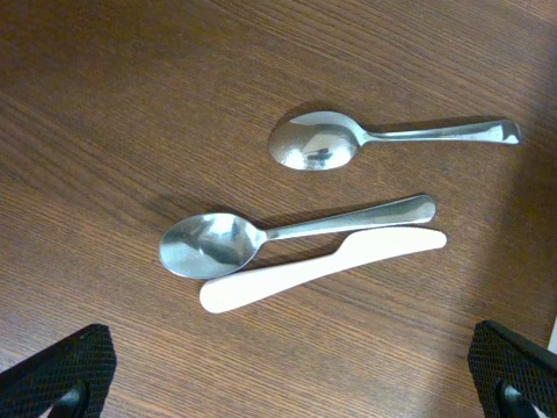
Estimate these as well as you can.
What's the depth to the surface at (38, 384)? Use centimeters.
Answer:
7.0 centimeters
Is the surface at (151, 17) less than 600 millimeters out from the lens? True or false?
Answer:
true
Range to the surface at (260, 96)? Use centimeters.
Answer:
27.2 centimeters
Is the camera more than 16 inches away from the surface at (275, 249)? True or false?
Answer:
false
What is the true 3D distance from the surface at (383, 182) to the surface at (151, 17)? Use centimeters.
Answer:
20.6 centimeters
